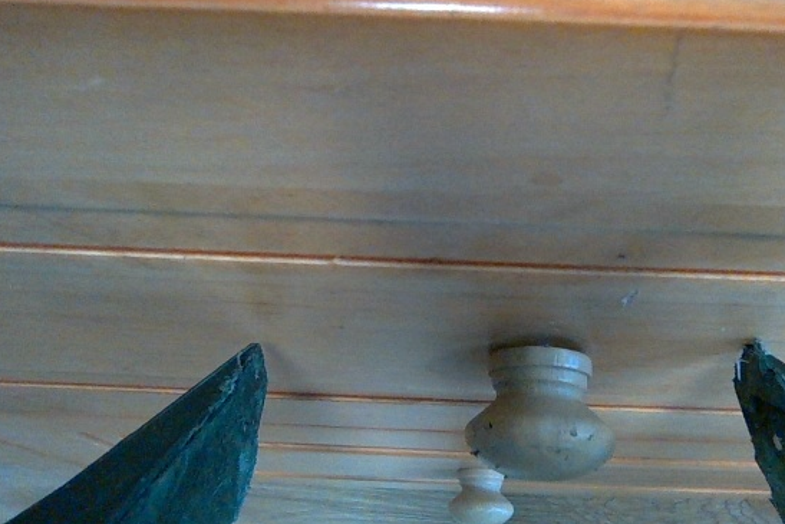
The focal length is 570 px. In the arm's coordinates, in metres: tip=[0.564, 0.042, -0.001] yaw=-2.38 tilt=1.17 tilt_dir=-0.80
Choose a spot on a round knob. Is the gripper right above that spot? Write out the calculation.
Round knob: pixel (480, 506)
Spot straight below the gripper: (489, 357)
Gap right in the picture ≈ 0.003 m
Gap up in the picture ≈ 0.004 m
Picture right, in the arm's axes = (cos(yaw), sin(yaw)) = (cos(-2.38), sin(-2.38)) = (-0.724, -0.690)
Picture up, in the arm's axes = (-sin(yaw), cos(yaw)) = (0.690, -0.724)
Move = gap right · picture right + gap up · picture up = 0.003 · (-0.724, -0.690) + 0.004 · (0.690, -0.724) = (0.001, -0.005) m
Target = tip + move = (0.564, 0.042) + (0.001, -0.005) = (0.565, 0.037) m
Distance to move = √(0.001² + (-0.005)²) = 0.005 m
Lined up (within 0.02 m)? 0.005 < 0.02, so yes
